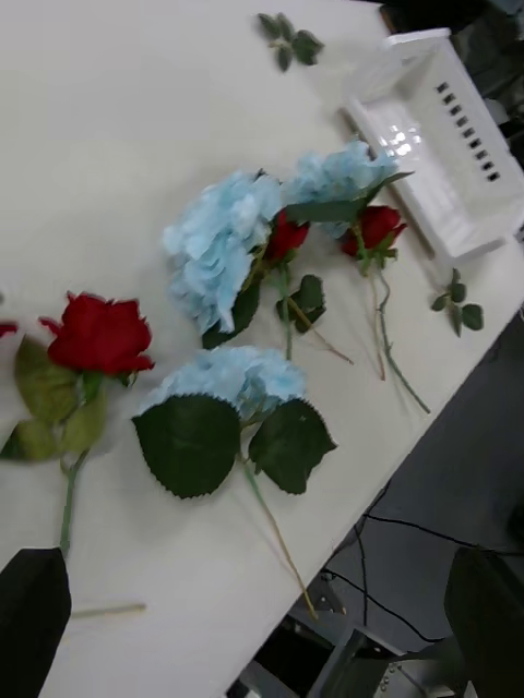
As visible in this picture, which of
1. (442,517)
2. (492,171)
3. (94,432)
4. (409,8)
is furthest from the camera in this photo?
(442,517)

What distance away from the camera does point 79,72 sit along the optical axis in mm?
458

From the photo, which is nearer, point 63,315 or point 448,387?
point 63,315

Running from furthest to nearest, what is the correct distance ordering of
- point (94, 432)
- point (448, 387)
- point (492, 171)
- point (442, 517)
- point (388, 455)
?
point (442, 517) → point (492, 171) → point (448, 387) → point (388, 455) → point (94, 432)

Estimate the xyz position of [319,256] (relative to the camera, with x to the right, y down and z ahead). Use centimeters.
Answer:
(8.3, -12.9, 59.5)

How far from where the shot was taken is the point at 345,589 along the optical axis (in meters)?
1.44

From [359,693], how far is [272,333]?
0.48 metres

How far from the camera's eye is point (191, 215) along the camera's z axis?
0.41 metres

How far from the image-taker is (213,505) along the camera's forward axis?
0.41 meters

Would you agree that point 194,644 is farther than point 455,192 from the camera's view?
No

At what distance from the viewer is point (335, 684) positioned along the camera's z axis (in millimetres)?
591

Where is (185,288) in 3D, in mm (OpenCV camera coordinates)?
(-75, -61, 431)

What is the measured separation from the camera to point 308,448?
16.20 inches

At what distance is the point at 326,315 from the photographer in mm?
571

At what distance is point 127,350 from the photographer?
351 millimetres

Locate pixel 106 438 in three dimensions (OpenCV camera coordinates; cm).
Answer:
(-13.3, 7.8, 37.1)

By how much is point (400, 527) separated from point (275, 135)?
153.4 cm

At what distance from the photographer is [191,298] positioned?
433 mm

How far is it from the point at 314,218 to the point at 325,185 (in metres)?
0.07

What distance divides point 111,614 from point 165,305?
27.6 centimetres

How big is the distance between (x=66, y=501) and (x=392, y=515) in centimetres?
155.1

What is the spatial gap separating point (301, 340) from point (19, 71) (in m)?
0.41

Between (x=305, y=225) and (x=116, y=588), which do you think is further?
(x=305, y=225)
